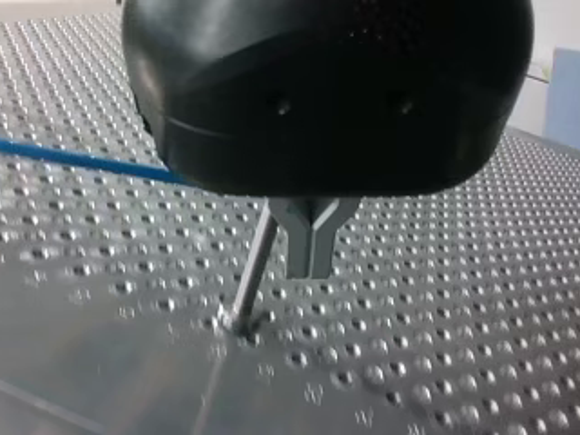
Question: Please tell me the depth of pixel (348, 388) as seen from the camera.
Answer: 215 mm from the camera.

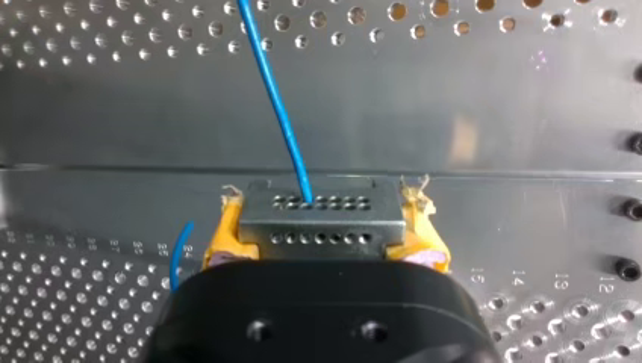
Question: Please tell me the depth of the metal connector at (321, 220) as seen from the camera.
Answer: 117 mm from the camera.

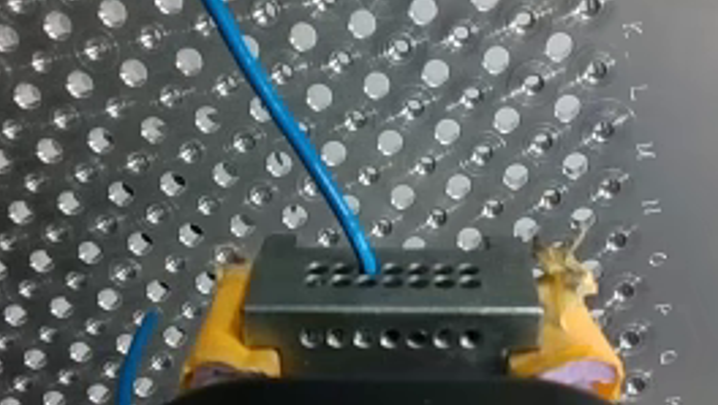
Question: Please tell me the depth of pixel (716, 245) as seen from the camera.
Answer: 280 mm from the camera.

